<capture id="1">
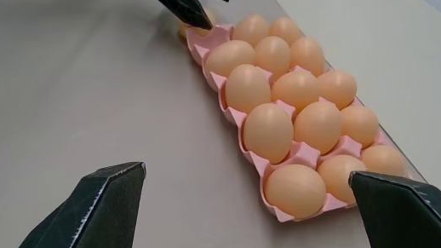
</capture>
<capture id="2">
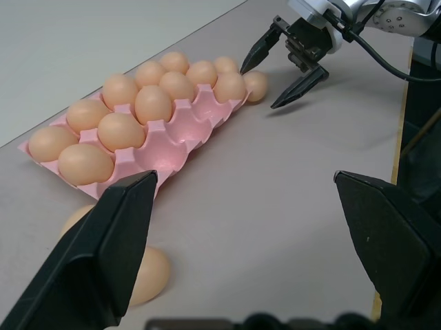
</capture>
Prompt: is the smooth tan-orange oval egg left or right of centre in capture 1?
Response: right

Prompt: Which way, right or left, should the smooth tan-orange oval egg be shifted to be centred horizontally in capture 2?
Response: right

